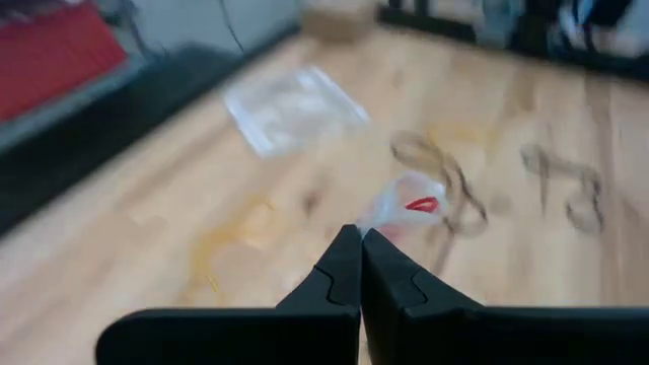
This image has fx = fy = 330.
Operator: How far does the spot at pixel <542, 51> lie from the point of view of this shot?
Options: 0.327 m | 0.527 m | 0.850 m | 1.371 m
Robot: 0.527 m
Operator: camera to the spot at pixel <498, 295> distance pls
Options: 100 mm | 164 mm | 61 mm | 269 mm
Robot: 269 mm
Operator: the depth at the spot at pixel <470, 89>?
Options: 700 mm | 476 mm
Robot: 476 mm
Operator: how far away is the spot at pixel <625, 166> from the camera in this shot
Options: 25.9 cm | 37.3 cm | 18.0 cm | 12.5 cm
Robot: 37.3 cm
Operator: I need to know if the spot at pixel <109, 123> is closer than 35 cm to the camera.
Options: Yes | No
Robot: No
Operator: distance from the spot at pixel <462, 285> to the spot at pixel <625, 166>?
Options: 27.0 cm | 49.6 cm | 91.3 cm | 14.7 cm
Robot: 27.0 cm
